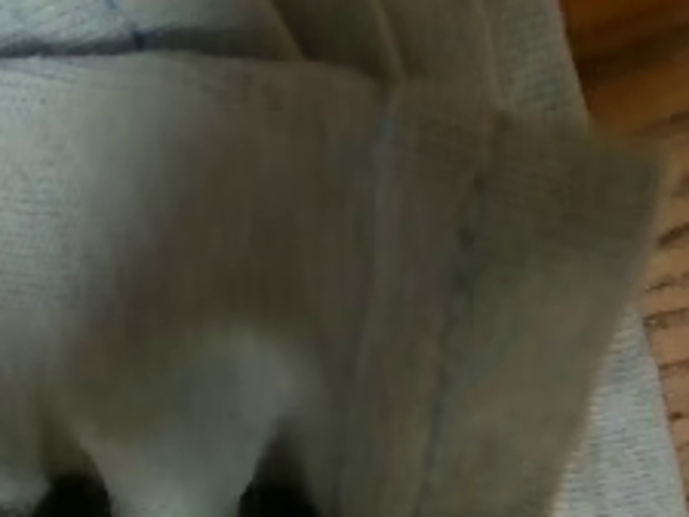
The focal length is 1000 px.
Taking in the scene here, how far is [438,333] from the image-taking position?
0.09 m

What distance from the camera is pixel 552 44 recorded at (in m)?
0.07

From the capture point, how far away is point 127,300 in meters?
0.08

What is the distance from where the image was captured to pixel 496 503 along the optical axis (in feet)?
0.32

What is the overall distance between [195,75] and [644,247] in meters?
0.04

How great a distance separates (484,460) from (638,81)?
0.04 metres

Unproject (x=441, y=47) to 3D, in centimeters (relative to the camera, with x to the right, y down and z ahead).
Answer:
(0.7, -1.5, 7.4)

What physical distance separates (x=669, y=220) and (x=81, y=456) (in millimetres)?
53

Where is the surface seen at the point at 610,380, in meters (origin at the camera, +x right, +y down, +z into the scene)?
(0.022, 0.010, 0.093)

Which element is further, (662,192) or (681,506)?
(681,506)

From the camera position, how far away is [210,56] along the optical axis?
7.1cm

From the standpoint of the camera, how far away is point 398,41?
0.07 meters

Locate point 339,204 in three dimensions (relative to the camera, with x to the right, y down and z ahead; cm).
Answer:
(-0.1, -0.4, 7.9)

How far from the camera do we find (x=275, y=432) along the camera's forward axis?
9.0 cm

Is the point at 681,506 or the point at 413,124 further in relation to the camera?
the point at 681,506

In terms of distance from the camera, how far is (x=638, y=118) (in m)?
0.08

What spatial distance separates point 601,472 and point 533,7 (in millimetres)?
47

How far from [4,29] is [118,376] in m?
0.03

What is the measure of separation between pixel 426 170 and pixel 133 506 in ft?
0.14

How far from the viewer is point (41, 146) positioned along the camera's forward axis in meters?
0.07
